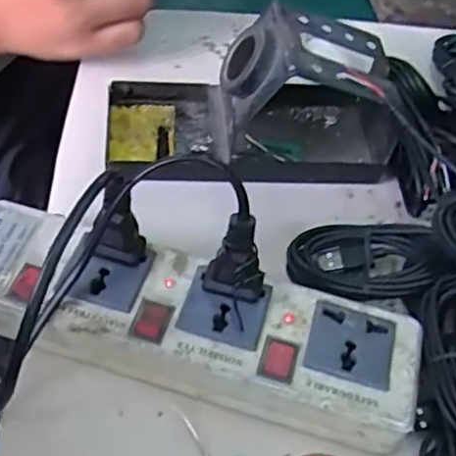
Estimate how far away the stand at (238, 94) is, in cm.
34.8
